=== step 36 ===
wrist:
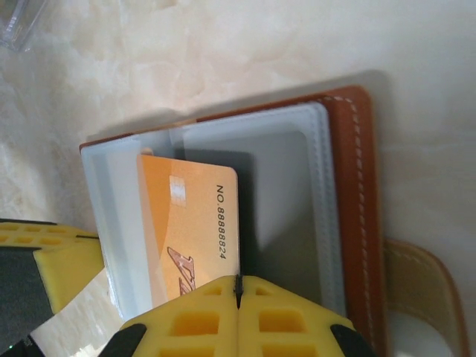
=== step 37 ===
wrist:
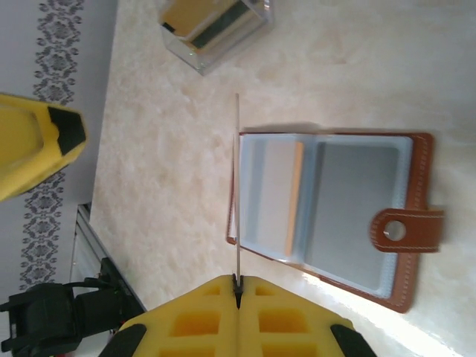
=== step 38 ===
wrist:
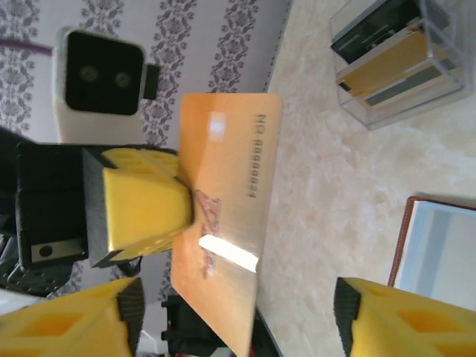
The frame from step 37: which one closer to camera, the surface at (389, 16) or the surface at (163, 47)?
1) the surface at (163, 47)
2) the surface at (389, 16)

2

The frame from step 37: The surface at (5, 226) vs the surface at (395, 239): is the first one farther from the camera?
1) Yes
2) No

1

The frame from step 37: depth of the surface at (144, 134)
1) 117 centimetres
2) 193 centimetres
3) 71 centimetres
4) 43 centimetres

4

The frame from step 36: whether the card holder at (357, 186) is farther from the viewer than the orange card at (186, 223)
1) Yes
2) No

2

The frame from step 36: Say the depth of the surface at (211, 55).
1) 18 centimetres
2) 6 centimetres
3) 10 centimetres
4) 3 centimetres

3

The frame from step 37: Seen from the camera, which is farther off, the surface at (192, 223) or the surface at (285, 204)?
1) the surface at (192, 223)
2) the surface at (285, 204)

1

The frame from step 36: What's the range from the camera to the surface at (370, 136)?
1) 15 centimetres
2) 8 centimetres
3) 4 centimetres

2

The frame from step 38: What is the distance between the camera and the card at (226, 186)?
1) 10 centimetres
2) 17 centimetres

1

